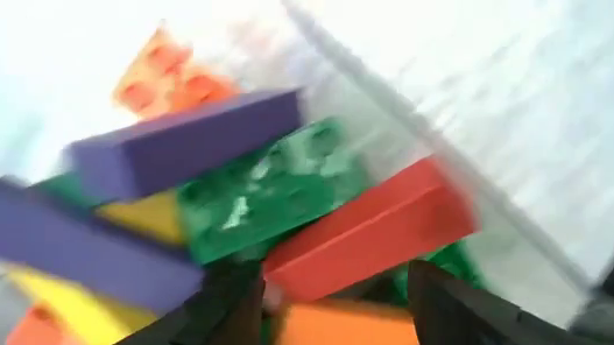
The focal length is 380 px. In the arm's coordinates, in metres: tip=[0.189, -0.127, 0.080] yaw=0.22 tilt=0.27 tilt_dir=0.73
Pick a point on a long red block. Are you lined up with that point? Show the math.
Long red block: at (409, 216)
Where the gripper would land: (298, 248)
Error right in the image ≈ 0.031 m
Error up in the image ≈ 0.015 m
Image right, in the arm's axes = (cos(yaw), sin(yaw)) = (cos(0.22), sin(0.22)) = (0.976, 0.218)
Image up, in the arm's axes = (-sin(yaw), cos(yaw)) = (-0.218, 0.976)
Move = error right · image right + error up · image up = 0.031 · (0.976, 0.218) + 0.015 · (-0.218, 0.976) = (0.027, 0.021) m
New position = tip + move = (0.189, -0.127) + (0.027, 0.021) = (0.216, -0.106) m
Distance to move = √(0.027² + 0.021²) = 0.034 m
Lined up (within 0.02 m)? 0.034 ≥ 0.02, so no
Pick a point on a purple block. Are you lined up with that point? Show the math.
Purple block: at (49, 237)
Where the gripper would land: (298, 248)
Error right in the image ≈ -0.086 m
Error up in the image ≈ 0.007 m
Image right, in the arm's axes = (cos(yaw), sin(yaw)) = (cos(0.22), sin(0.22)) = (0.976, 0.218)
Image up, in the arm's axes = (-sin(yaw), cos(yaw)) = (-0.218, 0.976)
Move = error right · image right + error up · image up = -0.086 · (0.976, 0.218) + 0.007 · (-0.218, 0.976) = (-0.085, -0.012) m
New position = tip + move = (0.189, -0.127) + (-0.085, -0.012) = (0.104, -0.139) m
Distance to move = √((-0.085)² + (-0.012)²) = 0.086 m
Lined up (within 0.02 m)? 0.086 ≥ 0.02, so no
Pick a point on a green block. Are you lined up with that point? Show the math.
Green block: at (282, 185)
Where the gripper would land: (298, 248)
Error right in the image ≈ -0.005 m
Error up in the image ≈ 0.023 m
Image right, in the arm's axes = (cos(yaw), sin(yaw)) = (cos(0.22), sin(0.22)) = (0.976, 0.218)
Image up, in the arm's axes = (-sin(yaw), cos(yaw)) = (-0.218, 0.976)
Move = error right · image right + error up · image up = -0.005 · (0.976, 0.218) + 0.023 · (-0.218, 0.976) = (-0.010, 0.021) m
New position = tip + move = (0.189, -0.127) + (-0.010, 0.021) = (0.179, -0.106) m
Distance to move = √((-0.010)² + 0.021²) = 0.023 m
Lined up (within 0.02 m)? 0.023 ≥ 0.02, so no
